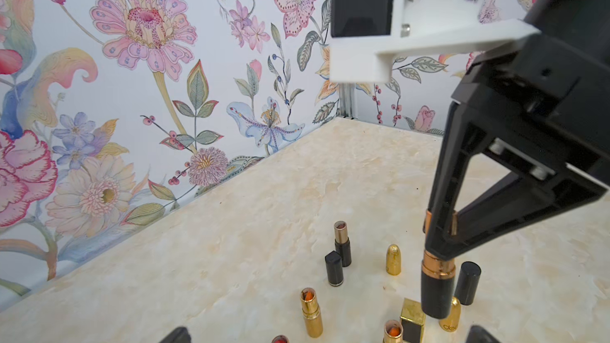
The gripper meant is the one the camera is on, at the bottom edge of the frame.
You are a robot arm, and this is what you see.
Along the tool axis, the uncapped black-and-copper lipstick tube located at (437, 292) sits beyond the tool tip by 6 cm.
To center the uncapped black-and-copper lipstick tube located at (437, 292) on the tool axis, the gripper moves 6 cm right and 4 cm down.
